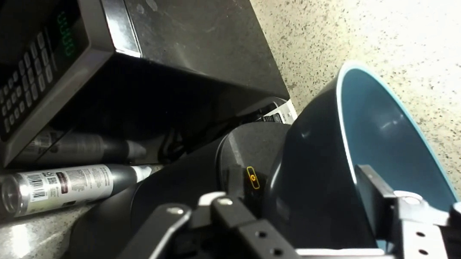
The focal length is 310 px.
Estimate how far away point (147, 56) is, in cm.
27.6
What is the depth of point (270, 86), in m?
0.467
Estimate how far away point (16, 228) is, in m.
0.391
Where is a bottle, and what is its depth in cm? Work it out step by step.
Position in the image: (70, 186)
Endpoints: (75, 167), (83, 202)
Size in pixels = √((83 - 75)² + (202 - 167)²) = 36 px
Actual size ≈ 4.9 cm
Depth = focal length · actual size / size in pixels = 310 · 4.9 / 36 = 42.2 cm
